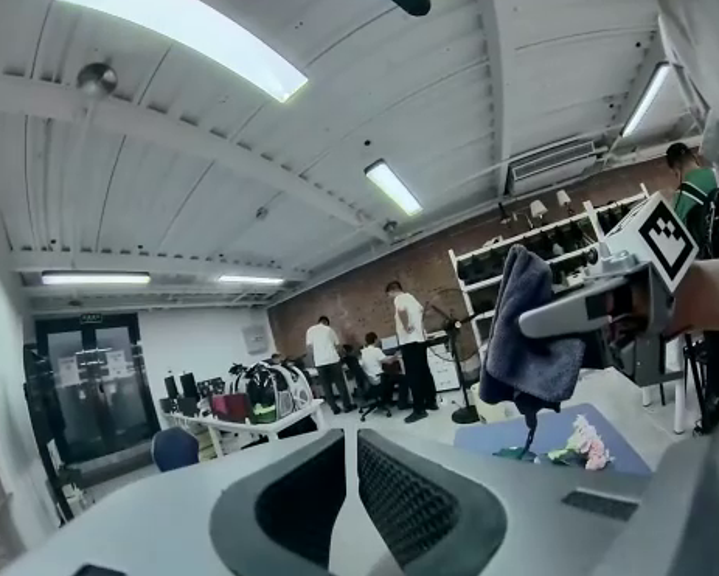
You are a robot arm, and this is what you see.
Input: Quick one: depth of the spot at (385, 215)?
Output: About 12 ft
Input: the depth at the spot at (389, 191)?
Output: About 8 ft
Input: does the spot at (253, 199) exceed 3 ft in distance from the camera
Output: Yes
Input: distance from the spot at (253, 199) to the spot at (457, 298)?
Output: About 11 ft
